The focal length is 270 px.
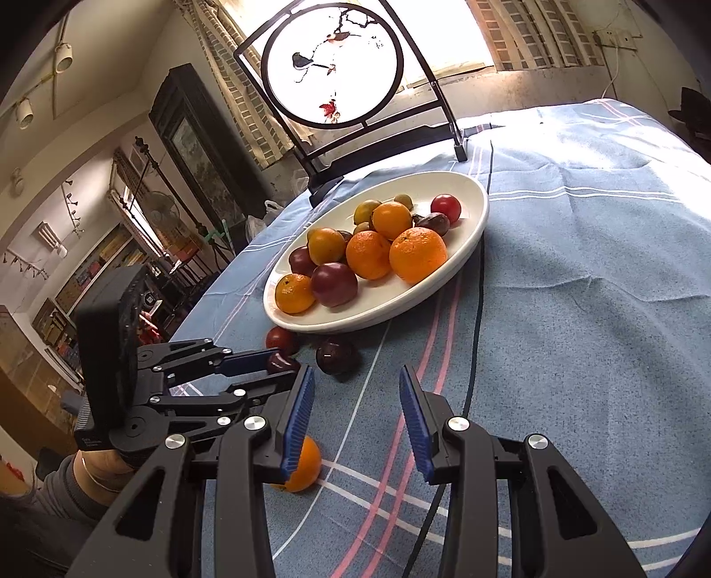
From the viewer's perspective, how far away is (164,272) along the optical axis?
3.37 metres

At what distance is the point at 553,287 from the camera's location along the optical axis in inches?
5.99

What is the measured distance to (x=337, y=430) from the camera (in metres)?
0.17

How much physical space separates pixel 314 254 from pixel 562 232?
0.24m

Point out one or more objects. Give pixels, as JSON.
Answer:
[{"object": "dark framed round screen", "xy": [333, 62]}]

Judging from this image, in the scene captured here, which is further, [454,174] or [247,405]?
[454,174]

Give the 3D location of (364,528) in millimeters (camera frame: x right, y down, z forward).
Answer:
(4, 118, 107)

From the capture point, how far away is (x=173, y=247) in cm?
259.0

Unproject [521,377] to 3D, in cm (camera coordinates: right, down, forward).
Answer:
(9.1, 4.2, 12.8)

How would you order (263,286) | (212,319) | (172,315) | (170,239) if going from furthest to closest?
(172,315)
(170,239)
(212,319)
(263,286)

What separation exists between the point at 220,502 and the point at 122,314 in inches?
4.95

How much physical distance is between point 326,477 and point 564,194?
327 millimetres

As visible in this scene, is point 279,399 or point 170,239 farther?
point 170,239

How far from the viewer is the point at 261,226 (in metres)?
1.36

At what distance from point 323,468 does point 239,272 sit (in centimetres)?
44.3

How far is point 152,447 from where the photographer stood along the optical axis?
0.10 m

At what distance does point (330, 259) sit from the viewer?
275mm

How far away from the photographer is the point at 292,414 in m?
0.09
